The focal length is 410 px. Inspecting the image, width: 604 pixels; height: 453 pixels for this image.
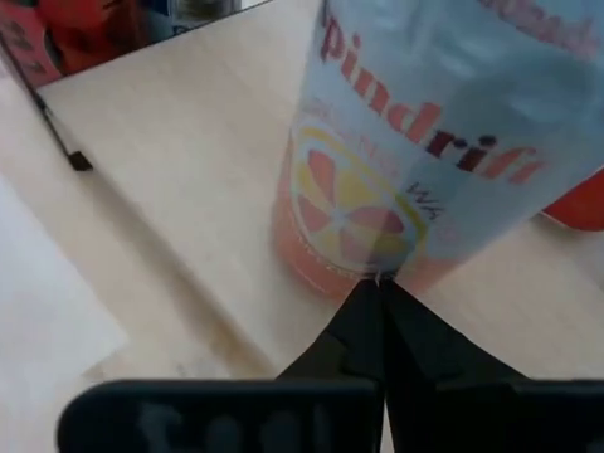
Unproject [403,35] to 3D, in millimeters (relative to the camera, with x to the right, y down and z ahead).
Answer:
(14, -27, 56)

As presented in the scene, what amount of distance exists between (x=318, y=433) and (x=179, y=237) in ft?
0.404

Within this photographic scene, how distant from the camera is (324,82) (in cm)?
7.6

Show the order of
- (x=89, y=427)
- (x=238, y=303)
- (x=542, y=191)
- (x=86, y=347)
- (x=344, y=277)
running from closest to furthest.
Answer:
(x=89, y=427), (x=542, y=191), (x=344, y=277), (x=238, y=303), (x=86, y=347)

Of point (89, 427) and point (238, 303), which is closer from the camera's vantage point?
point (89, 427)

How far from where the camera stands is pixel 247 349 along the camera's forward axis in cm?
14.2

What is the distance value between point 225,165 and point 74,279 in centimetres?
8.0

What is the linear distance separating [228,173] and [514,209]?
113 mm

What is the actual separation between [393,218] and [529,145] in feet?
0.103

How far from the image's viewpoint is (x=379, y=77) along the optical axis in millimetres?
63

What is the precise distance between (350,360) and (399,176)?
0.110ft

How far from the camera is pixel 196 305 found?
0.179 m

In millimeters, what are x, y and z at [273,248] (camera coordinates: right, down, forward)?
(-10, 8, 152)

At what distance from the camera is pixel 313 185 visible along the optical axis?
0.313 ft

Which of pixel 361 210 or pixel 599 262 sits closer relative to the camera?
pixel 361 210

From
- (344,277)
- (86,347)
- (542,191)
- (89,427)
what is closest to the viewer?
(89,427)

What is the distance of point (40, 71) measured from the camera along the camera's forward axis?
0.186 m

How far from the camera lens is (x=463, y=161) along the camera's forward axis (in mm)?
64

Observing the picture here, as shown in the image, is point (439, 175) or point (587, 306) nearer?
point (439, 175)

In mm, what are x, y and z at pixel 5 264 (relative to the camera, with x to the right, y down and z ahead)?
(-119, 16, 176)

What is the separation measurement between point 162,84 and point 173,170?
0.042 meters

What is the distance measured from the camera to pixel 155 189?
0.508 feet

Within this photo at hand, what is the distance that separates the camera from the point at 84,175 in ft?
0.657
